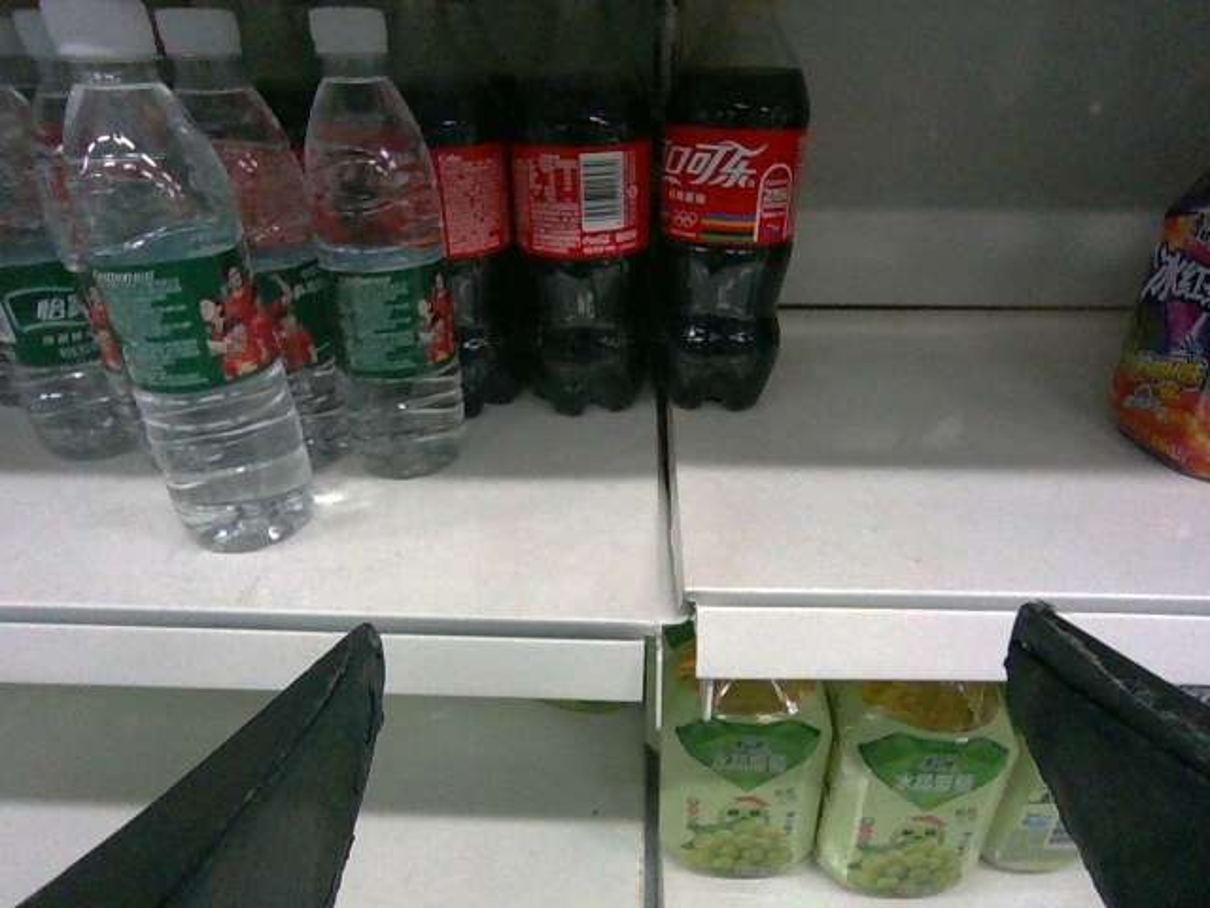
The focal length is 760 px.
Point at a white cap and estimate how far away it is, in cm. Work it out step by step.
Pixel: (343, 29)
Opposite edges: (311, 32), (386, 32)
Apparent span = 386 − 311 = 75 px
True span ≈ 3.1 cm
Distance = focal length × true span ÷ apparent span = 760 × 3.1 ÷ 75 = 31.4 cm
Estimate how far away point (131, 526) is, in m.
0.379
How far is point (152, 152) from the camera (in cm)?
27.9
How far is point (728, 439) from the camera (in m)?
0.434
